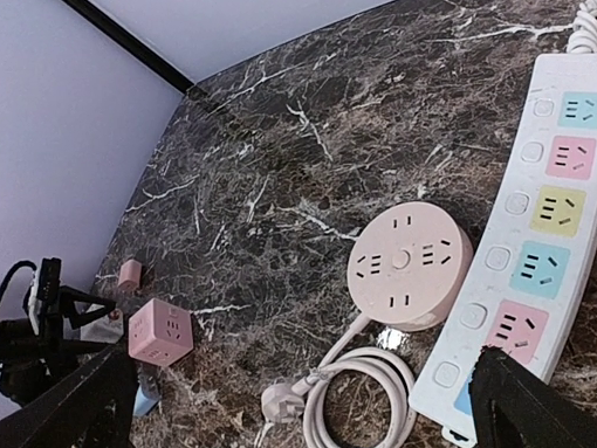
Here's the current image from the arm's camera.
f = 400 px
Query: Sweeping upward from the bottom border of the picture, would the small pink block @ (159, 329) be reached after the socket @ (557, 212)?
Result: no
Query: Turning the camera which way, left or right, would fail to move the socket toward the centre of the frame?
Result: left
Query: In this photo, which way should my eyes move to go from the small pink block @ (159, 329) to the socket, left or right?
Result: right
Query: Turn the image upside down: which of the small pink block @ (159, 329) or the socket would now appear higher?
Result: the small pink block
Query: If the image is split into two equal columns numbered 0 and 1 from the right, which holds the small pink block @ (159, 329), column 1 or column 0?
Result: column 1
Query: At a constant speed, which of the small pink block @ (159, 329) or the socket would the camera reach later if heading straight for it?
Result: the small pink block
